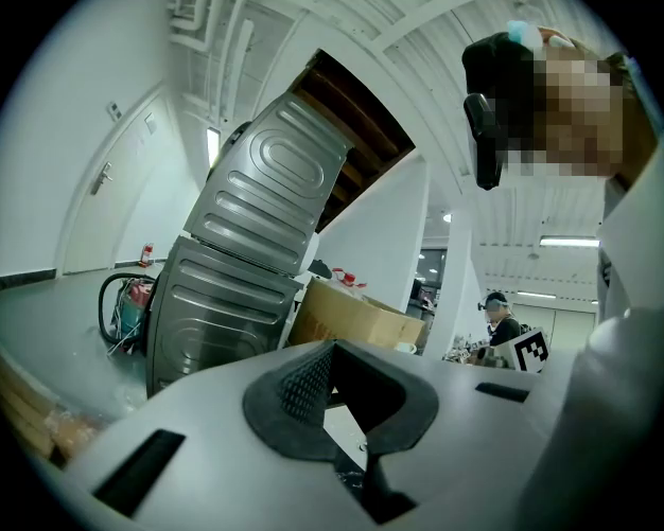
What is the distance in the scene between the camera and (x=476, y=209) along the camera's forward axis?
1.72m

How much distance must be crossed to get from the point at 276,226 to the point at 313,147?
443 mm

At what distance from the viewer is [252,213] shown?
1.838 feet

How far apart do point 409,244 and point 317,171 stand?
98.7 cm

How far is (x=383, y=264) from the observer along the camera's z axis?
4.689 ft

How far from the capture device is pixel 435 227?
473.0 cm

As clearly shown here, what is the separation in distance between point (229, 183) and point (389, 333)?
90.6 centimetres

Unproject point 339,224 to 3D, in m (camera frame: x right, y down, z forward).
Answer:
(0.111, -0.581, 2.194)

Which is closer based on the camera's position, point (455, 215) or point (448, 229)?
point (455, 215)

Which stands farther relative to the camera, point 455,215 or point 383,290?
point 455,215

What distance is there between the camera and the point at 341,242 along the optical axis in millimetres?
2025

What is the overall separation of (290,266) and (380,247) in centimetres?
109.2

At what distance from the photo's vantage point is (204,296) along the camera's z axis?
1.575 feet

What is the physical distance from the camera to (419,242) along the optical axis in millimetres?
1282

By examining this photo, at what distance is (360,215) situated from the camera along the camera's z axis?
193.3cm

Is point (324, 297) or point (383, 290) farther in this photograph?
point (383, 290)

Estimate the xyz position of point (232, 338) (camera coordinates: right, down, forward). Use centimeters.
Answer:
(-39.1, 29.1, 54.2)

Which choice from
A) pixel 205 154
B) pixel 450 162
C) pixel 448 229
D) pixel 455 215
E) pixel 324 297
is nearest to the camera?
pixel 324 297

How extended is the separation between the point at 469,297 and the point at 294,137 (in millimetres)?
4989

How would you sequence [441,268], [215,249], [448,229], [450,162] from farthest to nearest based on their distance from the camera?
[441,268] > [448,229] > [450,162] > [215,249]

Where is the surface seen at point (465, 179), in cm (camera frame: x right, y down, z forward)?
(155.9, -100.4, 141.3)

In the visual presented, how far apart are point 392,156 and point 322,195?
1.37m

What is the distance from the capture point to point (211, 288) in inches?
19.45
